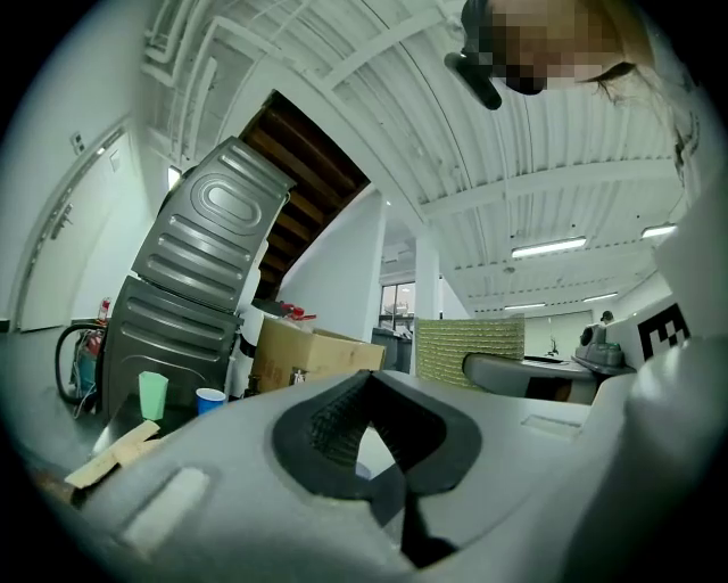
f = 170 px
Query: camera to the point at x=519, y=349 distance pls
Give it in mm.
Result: 110 mm.
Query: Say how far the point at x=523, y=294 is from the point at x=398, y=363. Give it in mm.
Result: 4008 mm.
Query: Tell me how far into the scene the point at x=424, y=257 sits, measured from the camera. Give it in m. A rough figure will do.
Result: 2.08 m.
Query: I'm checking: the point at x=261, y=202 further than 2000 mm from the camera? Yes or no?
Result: No.
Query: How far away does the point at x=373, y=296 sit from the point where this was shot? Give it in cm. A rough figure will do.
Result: 134 cm.
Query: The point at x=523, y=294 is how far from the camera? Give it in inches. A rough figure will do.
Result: 133 in.
